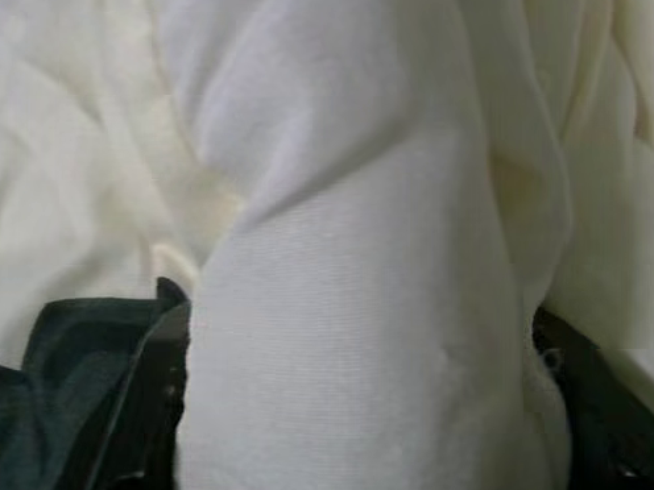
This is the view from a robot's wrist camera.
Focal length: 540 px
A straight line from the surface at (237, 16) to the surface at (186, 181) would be 0.038 meters long.
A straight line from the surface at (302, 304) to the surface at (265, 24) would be 0.034 meters long.
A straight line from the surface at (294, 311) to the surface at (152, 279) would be 0.064 meters long.
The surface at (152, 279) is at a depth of 0.116 meters.
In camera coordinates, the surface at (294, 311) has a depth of 0.063 meters.
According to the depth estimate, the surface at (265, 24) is 0.063 meters from the camera.
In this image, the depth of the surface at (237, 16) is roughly 0.065 meters.
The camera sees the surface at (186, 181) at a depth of 0.096 meters.
